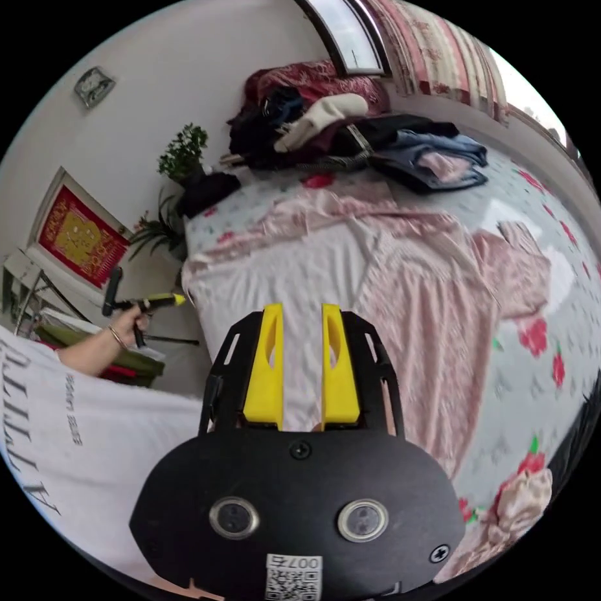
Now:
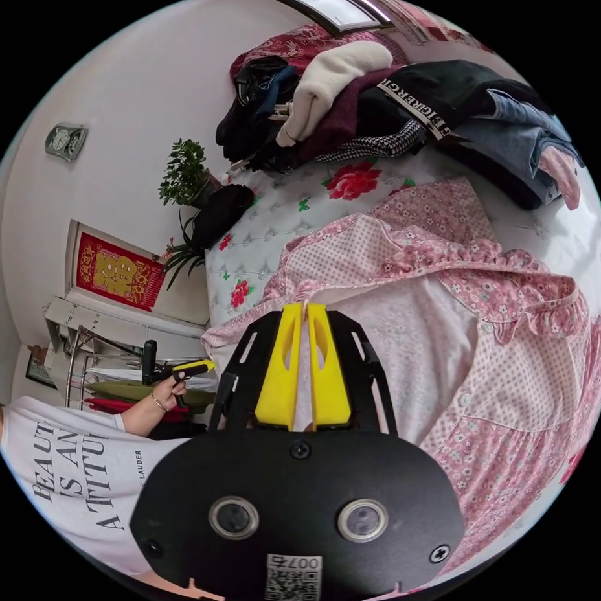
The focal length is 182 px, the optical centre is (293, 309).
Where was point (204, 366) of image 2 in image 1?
[173, 299]
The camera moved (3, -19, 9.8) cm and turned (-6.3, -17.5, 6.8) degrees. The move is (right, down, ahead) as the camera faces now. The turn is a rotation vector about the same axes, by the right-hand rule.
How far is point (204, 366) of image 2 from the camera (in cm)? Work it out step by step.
In image 1: (173, 299)
Lens distortion: too large to triangulate
Depth ≈ 40.8 cm
